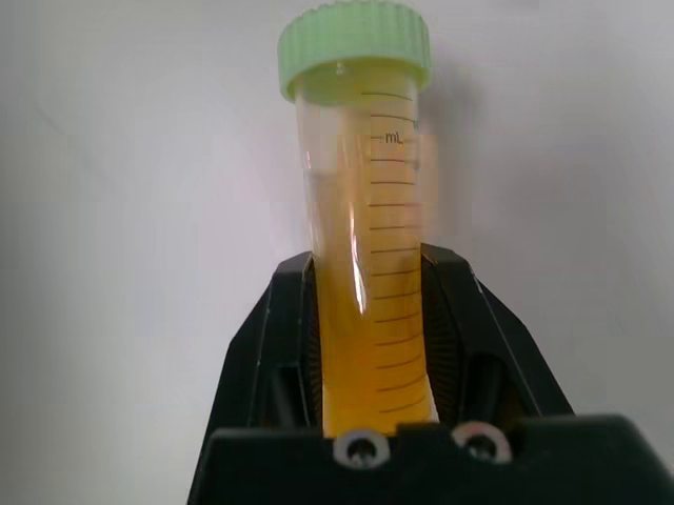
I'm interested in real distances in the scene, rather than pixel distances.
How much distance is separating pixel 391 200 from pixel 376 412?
45 mm

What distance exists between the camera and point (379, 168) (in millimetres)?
87

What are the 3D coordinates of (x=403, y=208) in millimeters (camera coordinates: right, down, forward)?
(14, -9, 89)

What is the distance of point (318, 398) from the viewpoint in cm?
7.5

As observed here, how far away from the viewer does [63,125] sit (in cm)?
15.7

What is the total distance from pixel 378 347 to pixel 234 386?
1.41 inches

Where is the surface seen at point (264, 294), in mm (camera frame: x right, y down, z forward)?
(-13, 8, 79)

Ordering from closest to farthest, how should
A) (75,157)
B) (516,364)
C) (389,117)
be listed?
(516,364)
(389,117)
(75,157)

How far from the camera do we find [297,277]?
3.30 inches

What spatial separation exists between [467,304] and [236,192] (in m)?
0.095

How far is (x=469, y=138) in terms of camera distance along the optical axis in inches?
5.38

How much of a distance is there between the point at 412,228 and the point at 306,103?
0.035m

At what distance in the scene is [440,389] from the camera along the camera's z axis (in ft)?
0.260

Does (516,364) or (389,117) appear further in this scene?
(389,117)

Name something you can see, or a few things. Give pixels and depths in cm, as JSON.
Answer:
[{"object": "yellow-orange tube", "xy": [369, 274], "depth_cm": 8.8}]

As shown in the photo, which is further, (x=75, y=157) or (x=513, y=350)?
(x=75, y=157)

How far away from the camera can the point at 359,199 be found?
87 millimetres

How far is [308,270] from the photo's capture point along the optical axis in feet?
0.292
